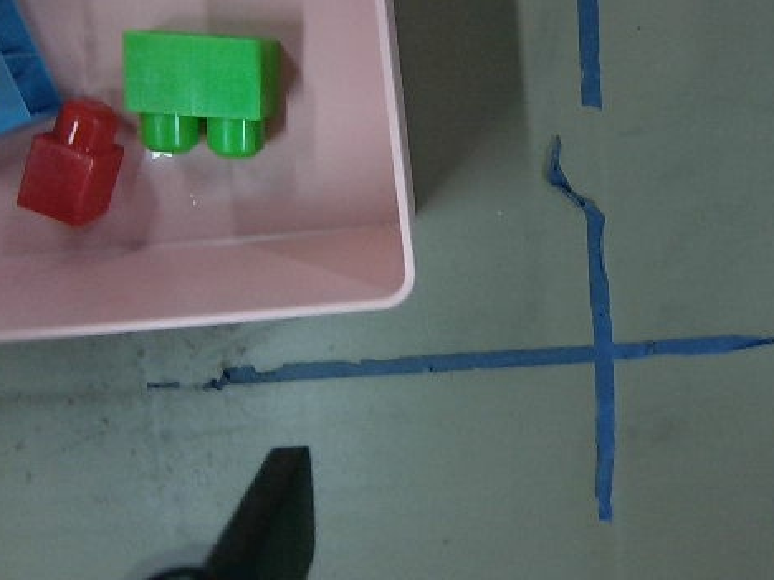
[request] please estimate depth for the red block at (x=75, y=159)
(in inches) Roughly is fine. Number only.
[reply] 15
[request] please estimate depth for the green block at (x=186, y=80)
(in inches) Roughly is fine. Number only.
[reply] 14
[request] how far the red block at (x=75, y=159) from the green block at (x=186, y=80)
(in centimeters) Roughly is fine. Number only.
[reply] 7
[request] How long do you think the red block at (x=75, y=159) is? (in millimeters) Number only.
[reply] 60
